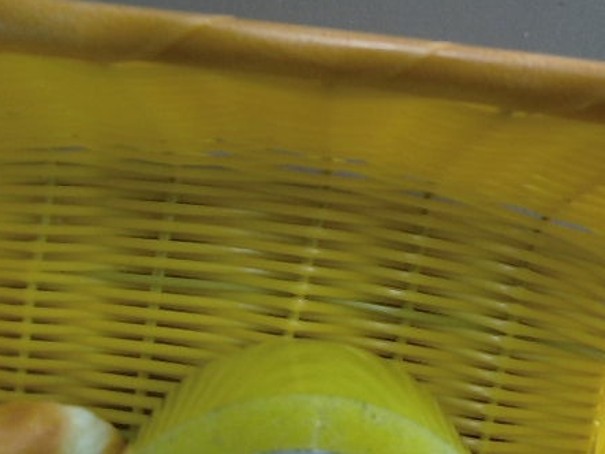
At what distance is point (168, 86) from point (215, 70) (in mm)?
16

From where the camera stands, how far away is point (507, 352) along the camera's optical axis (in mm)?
185

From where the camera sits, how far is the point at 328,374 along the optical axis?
0.158 meters

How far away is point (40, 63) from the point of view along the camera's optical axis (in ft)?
0.441

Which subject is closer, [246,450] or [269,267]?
[246,450]

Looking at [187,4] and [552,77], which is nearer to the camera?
[552,77]

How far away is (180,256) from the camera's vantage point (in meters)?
0.191

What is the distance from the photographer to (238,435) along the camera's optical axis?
0.454ft

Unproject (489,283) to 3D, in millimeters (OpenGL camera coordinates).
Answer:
(55, -17, -183)

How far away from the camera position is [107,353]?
195 mm

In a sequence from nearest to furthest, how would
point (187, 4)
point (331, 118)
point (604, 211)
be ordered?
point (331, 118) < point (604, 211) < point (187, 4)

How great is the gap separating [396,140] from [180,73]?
2.16 inches

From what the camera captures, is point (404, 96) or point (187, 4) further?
point (187, 4)

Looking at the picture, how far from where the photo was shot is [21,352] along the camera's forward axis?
19.5 centimetres

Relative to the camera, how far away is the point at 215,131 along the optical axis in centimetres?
16.6

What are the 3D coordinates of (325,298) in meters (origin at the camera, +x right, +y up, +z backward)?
(0.007, -0.021, -0.188)

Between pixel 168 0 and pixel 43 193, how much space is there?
6.8cm

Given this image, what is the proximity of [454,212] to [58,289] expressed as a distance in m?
0.118

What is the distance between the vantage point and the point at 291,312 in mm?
188

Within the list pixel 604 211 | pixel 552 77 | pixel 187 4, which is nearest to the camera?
pixel 552 77

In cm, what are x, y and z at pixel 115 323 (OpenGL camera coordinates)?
(-5.5, -2.8, -19.2)

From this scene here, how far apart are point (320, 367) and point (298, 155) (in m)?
0.058

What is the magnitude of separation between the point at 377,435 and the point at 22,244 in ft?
0.386
